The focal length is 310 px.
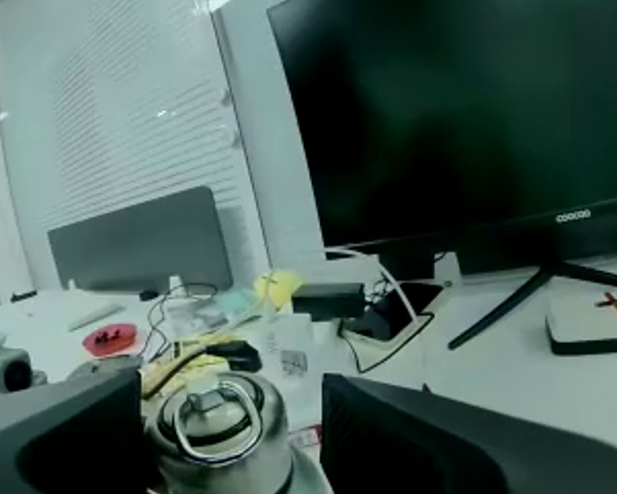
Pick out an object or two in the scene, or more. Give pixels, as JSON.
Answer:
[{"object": "ring-topped lid", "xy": [218, 441]}]

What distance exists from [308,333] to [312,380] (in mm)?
48

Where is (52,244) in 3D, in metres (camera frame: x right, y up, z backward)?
(-0.915, -0.006, -0.866)

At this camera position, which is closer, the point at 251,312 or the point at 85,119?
the point at 251,312

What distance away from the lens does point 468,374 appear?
11.41 inches

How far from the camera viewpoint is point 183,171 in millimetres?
648

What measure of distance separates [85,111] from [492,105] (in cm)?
99.6

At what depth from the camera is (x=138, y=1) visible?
0.571m

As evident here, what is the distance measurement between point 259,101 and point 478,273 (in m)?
0.492

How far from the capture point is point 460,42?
0.316 meters

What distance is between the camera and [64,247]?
841 mm

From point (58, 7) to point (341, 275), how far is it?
4.176 feet

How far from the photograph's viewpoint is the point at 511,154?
0.333 meters

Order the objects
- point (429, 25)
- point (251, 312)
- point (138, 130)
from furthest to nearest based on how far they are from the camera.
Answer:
point (138, 130) > point (251, 312) > point (429, 25)

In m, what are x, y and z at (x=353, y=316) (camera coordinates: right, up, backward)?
(0.056, -0.084, -0.380)

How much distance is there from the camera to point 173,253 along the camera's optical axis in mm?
672

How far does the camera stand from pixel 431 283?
0.500 meters

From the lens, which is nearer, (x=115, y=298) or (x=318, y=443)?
(x=318, y=443)
